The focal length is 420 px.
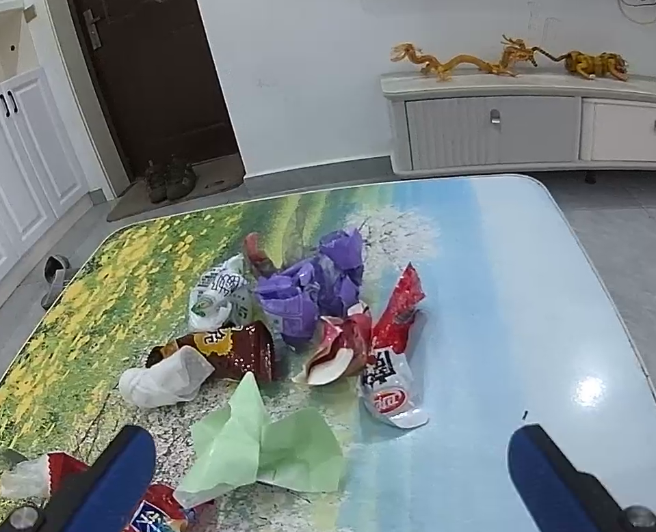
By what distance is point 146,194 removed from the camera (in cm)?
209.9

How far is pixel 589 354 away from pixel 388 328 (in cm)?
14.1

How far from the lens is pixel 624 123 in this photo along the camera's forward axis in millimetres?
1094

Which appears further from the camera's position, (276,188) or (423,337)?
(276,188)

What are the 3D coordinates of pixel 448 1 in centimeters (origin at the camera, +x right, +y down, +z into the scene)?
(40.5, -92.7, 120.1)

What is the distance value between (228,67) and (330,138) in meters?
0.482

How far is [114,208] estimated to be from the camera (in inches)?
81.13

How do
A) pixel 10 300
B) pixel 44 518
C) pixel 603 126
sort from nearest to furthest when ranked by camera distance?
pixel 44 518 < pixel 603 126 < pixel 10 300

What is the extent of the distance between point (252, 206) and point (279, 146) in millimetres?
1171

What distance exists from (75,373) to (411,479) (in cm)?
30.6

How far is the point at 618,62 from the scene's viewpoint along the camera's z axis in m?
1.097

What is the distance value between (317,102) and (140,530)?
59.80 inches

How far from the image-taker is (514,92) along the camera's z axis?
1102 mm

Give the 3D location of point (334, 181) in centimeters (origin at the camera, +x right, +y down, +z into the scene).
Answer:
(2.7, -33.8, 165.2)

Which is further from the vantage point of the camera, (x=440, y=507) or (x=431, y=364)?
(x=431, y=364)

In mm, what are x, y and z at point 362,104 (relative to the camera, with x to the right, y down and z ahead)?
(124, -599, 1474)

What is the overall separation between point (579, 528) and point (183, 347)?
254 millimetres

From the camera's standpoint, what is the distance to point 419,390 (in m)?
0.249

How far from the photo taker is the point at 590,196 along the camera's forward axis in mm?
1264

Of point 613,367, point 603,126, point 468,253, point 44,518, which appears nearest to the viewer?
point 44,518

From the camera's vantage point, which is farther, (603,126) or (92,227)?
(92,227)

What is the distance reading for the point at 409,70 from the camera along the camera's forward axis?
1.364m

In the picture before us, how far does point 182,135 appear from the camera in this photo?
2225 mm
